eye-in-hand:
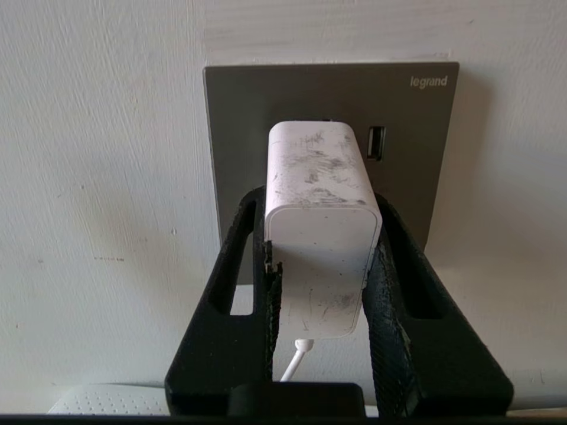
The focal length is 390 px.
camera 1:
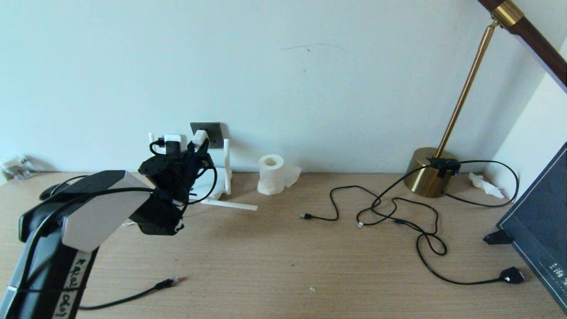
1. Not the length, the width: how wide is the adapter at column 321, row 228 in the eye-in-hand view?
Maybe 3.0 cm.
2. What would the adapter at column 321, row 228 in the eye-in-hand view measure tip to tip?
That's around 7.4 cm.
